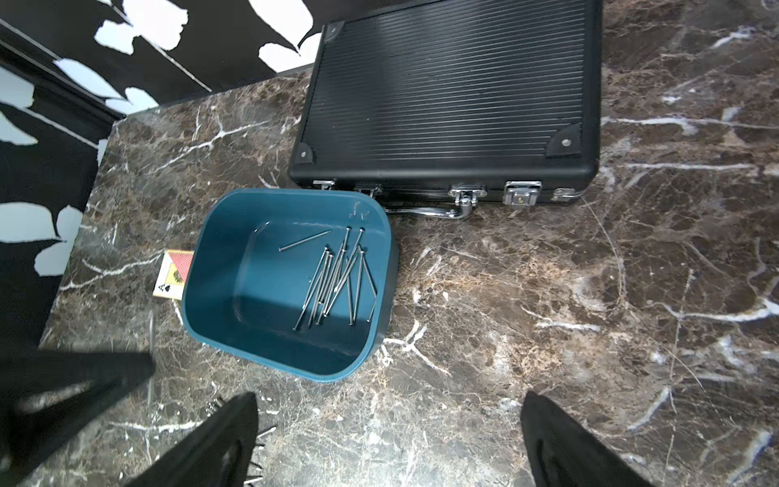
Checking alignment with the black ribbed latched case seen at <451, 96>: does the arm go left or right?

right

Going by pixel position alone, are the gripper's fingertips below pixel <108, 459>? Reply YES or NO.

NO

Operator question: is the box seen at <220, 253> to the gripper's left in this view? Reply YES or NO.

YES

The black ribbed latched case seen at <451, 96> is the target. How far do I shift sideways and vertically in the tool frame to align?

60mm to the right / 93mm up

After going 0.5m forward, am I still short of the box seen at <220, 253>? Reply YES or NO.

NO

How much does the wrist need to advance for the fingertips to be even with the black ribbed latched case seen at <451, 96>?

approx. 232mm

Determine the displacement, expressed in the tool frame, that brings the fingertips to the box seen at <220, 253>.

211mm to the left / 70mm down / 242mm forward

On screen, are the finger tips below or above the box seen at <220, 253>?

below

